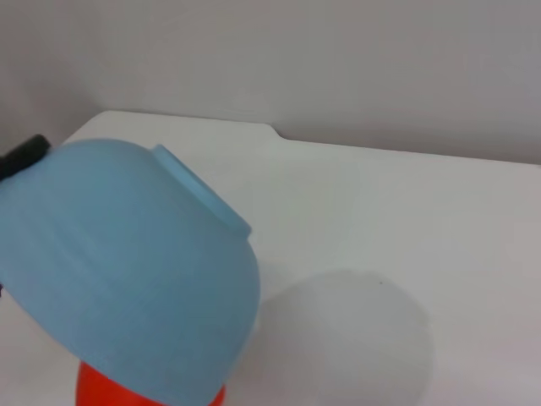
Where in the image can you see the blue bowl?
(128,263)

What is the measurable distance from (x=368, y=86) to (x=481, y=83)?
10.6cm

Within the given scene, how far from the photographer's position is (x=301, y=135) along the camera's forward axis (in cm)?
60.5

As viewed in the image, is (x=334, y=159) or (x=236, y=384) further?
(x=334, y=159)

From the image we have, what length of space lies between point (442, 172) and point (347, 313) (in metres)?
0.158

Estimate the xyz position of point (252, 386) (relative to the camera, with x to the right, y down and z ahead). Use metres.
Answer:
(-0.017, 0.127, 0.359)

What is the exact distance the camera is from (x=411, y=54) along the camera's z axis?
0.443 meters

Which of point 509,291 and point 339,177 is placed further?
point 339,177

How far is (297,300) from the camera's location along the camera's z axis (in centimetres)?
39.9

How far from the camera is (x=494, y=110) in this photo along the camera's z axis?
43.9 centimetres

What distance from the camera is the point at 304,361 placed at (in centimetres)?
35.7

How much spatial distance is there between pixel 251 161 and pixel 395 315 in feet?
0.905

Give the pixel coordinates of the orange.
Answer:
(105, 388)

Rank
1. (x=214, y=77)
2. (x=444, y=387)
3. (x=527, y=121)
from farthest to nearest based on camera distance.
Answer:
1. (x=214, y=77)
2. (x=527, y=121)
3. (x=444, y=387)

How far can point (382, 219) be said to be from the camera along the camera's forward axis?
0.430 m

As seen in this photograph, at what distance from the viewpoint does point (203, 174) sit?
1.956 ft

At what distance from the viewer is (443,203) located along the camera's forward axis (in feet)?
1.371

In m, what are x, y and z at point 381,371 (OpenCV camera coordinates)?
(0.067, 0.107, 0.330)

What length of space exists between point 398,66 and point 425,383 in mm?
274
